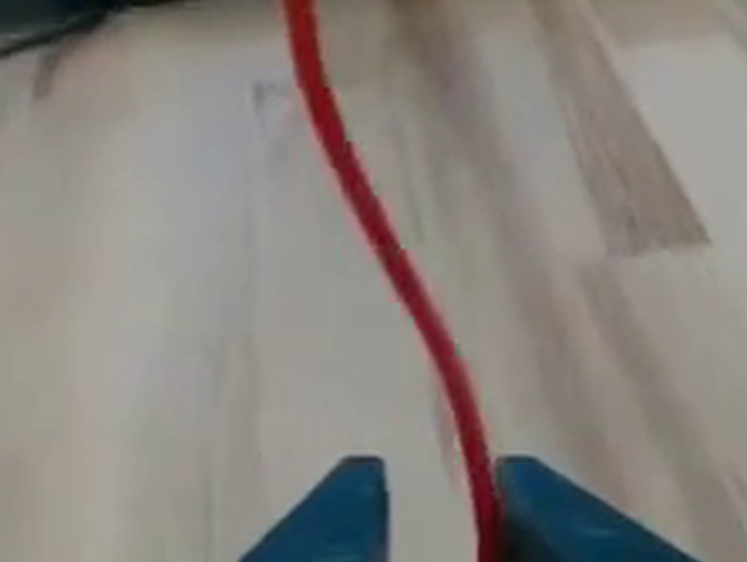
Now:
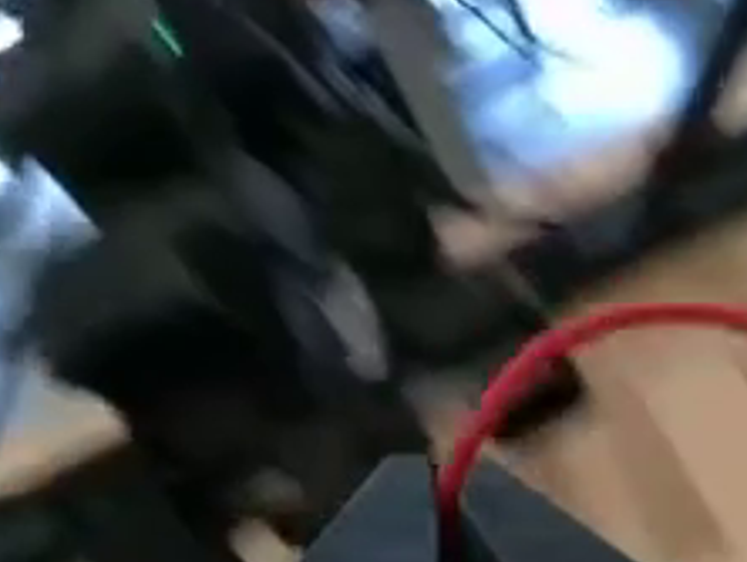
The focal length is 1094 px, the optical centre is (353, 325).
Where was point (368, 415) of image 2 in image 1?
moved
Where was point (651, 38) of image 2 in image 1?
out of view
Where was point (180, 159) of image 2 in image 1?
out of view
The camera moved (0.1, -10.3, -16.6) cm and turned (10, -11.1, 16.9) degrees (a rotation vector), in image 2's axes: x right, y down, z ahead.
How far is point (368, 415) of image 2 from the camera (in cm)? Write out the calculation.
Same point in image 1: it moved, so can't triangulate
Depth by eye ≈ 28.7 cm
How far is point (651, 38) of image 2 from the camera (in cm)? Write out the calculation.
Same point in image 1: out of view, so can't triangulate
Depth by eye ≈ 308.7 cm
